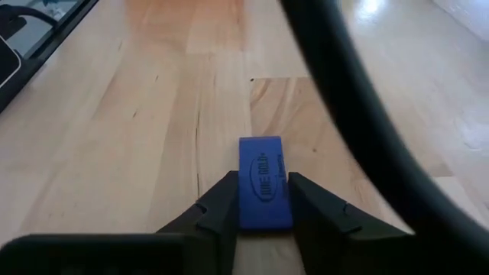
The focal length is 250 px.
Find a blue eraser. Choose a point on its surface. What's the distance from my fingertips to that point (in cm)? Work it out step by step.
Where the fingertips would meet: at (266, 181), depth ≈ 10.9 cm
Blue eraser: at (265, 215), depth ≈ 9.8 cm
Forward = object depth - fingertip depth = 9.8 - 10.9 = -1.1 cm
Right of the fingertips ≈ -0.1 cm
Down from the fingertips ≈ 1.2 cm
Distance = sqrt(forward^2 + right^2 + down^2) = sqrt((-1.1)^2 + (-0.1)^2 + 1.2^2) = 1.6 cm
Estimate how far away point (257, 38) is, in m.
0.197
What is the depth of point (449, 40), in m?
0.191
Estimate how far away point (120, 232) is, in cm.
10.2
